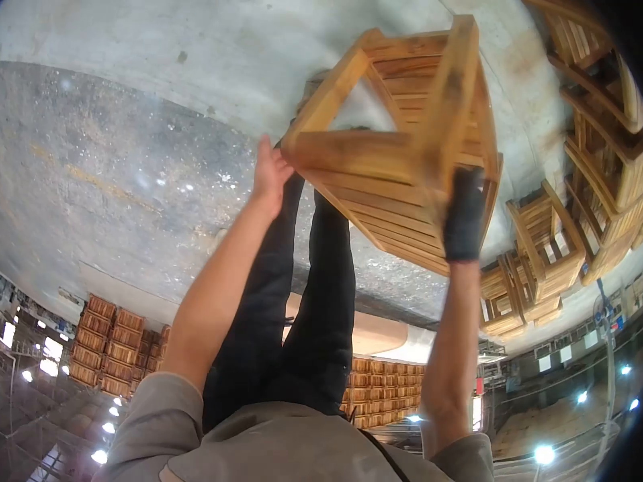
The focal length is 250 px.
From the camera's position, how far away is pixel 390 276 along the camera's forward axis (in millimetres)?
1648

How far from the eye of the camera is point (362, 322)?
1.611 meters

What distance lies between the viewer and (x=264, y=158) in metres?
0.368

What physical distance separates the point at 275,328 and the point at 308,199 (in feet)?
2.432

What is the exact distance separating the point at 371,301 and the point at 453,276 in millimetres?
1800

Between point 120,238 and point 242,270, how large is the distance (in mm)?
1703

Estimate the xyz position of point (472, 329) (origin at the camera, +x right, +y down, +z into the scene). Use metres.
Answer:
(0.212, 0.119, 0.280)

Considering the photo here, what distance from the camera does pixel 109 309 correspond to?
286.9cm

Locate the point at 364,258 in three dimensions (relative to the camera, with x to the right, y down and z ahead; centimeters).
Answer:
(26.1, 10.4, 147.5)

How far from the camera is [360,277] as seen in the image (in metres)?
1.673

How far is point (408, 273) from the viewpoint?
1.613 metres

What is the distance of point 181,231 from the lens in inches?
50.20

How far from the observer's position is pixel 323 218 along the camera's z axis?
63.6 centimetres

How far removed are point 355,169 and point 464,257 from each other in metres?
0.193

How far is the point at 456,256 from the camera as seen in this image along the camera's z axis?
0.290 meters

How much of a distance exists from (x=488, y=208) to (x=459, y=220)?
1.527ft

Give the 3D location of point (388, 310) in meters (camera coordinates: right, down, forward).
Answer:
(0.624, 0.631, 2.166)
